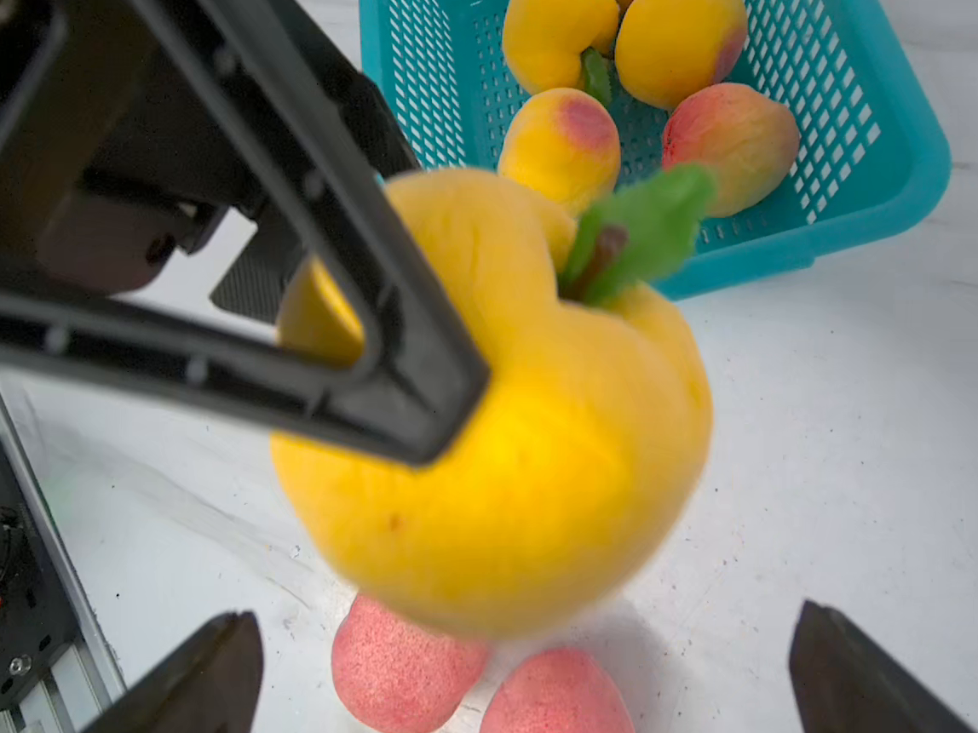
The sideways and vertical offset from the gripper's axis to the basket at (929, 177) is 16.7cm to the right and 3.2cm up.
